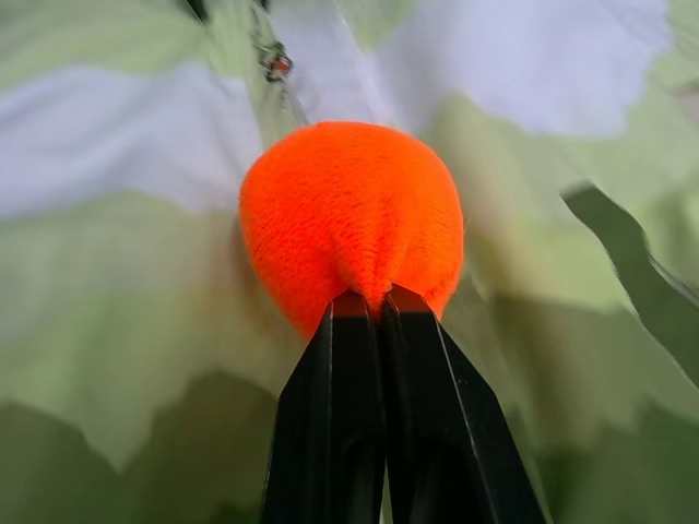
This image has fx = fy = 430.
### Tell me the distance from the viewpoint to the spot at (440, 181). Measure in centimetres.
11.4 centimetres

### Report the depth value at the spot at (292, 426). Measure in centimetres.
6.3 centimetres

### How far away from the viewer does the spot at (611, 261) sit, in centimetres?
15.2 centimetres

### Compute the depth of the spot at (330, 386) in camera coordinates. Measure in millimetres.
65 millimetres

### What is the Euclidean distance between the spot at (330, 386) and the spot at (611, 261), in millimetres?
132 millimetres

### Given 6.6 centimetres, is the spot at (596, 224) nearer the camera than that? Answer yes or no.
no

